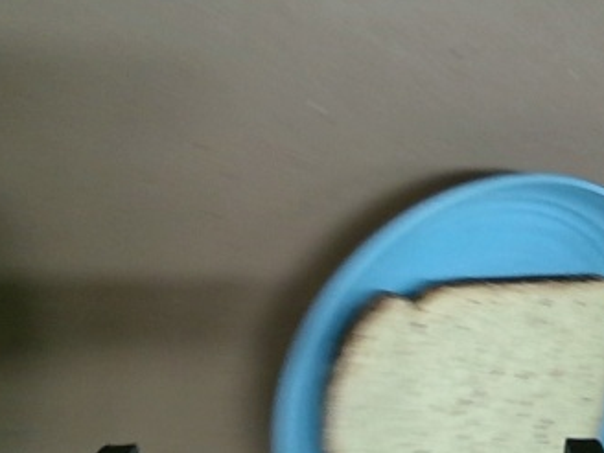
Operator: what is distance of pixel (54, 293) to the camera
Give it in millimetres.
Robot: 271 millimetres
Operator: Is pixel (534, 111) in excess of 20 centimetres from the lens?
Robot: yes
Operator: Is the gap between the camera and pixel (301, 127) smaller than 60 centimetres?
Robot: yes
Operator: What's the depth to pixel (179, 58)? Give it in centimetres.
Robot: 25.8 centimetres
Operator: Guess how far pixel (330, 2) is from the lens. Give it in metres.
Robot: 0.265 metres
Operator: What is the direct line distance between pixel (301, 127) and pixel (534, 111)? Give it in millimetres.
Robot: 103 millimetres
